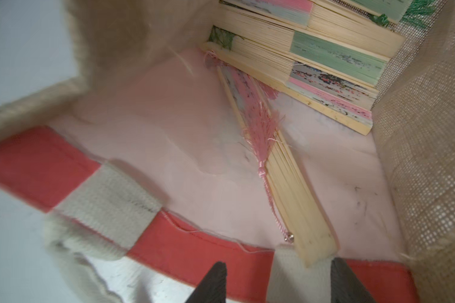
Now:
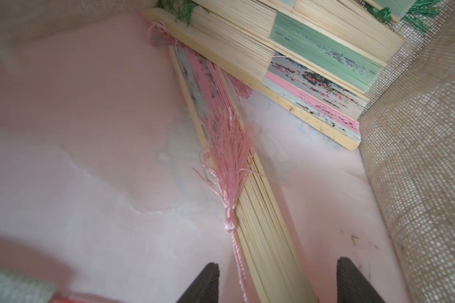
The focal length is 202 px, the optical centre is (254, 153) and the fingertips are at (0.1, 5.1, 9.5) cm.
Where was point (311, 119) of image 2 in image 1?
[326, 109]
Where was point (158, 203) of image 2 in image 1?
[213, 169]
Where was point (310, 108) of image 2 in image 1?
[325, 101]
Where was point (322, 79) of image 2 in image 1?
[335, 78]
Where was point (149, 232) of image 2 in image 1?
[208, 185]
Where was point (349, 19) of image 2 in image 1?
[353, 27]
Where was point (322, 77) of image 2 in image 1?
[335, 77]
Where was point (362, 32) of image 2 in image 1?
[365, 36]
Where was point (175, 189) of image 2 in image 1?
[224, 162]
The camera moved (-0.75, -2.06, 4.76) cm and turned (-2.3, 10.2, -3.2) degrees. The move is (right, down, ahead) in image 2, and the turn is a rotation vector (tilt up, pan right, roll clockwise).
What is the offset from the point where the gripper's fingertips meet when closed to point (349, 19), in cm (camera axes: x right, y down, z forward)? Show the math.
In image 1: (353, 27)
Lens distortion: small
With the camera's turn undone = (353, 27) rotated by (2.3, -10.2, 3.2) degrees = (320, 29)
Parallax in x = 320 - 349 = -29 px
Pixels from centre = 320 - 254 = 66 px
Depth = (focal length * move right - pixels from centre * move ahead) / parallax = (202 * (-0.75) - 66 * 4.76) / (-29) = (-151.5 - 314.16) / (-29) = -465.66 / (-29) = 16.1 cm
Right of the camera ~ 7.6 cm
Down from the camera ~ -10.0 cm
From the fingertips = (right, down, depth) - fingertips = (7.6, -10.0, 16.1) - (0.1, 5.1, 9.5) = (7.5, -15.1, 6.6) cm
Between the fingers? no
